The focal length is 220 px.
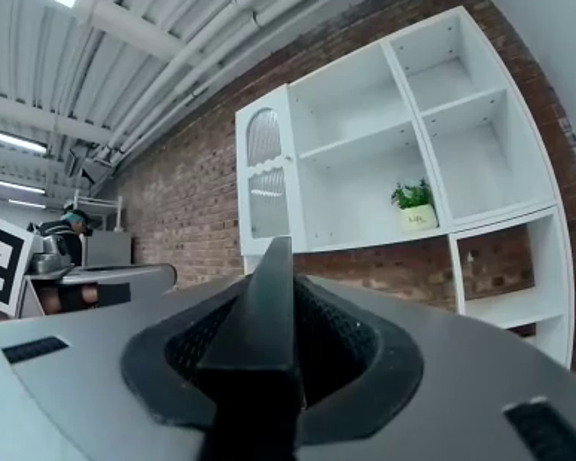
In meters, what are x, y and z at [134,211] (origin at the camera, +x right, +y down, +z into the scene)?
(-1.875, -0.144, 2.463)

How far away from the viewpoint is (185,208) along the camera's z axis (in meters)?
1.747

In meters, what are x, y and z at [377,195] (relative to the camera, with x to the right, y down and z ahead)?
(0.347, -0.125, 0.840)

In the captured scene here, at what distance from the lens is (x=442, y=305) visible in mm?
772

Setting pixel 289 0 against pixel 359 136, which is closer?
pixel 359 136

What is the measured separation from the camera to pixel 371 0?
2.646 ft

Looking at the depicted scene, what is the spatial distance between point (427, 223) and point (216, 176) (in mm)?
1333

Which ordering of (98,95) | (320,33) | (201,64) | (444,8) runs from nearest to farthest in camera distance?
(444,8) < (320,33) < (201,64) < (98,95)

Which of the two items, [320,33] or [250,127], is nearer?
[250,127]

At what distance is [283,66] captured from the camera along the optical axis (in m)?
1.174

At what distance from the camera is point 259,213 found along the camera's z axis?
0.857m

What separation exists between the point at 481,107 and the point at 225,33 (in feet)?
4.773

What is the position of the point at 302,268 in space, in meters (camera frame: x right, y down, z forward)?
(0.072, 0.185, 1.120)

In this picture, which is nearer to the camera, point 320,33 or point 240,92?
point 320,33

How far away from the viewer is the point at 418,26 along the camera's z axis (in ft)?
1.564

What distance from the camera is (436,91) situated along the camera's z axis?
66.9 centimetres

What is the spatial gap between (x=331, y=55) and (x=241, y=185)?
88.3 cm

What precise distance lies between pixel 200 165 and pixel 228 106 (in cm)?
52.2

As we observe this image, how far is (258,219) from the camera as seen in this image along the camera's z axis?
863 millimetres

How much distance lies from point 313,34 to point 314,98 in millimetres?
640

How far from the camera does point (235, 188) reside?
54.97 inches

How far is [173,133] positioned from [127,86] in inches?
29.35

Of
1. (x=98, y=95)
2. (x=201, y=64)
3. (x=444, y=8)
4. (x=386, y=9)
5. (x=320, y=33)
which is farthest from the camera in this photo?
(x=98, y=95)
